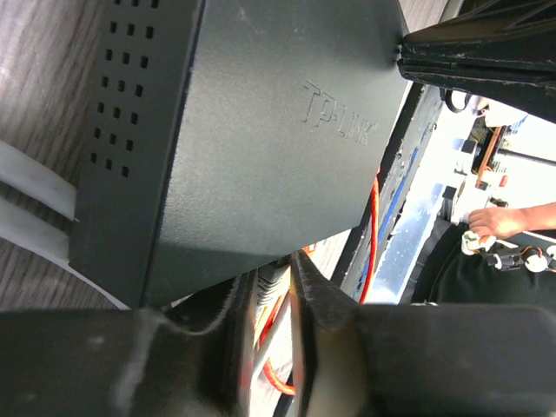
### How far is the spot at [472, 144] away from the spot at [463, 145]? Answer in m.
0.020

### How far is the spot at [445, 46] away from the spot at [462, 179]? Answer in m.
0.804

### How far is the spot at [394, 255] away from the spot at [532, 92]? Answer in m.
0.410

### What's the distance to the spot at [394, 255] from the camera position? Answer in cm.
50.6

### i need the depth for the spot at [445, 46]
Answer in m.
0.132

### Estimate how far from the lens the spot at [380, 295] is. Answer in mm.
519

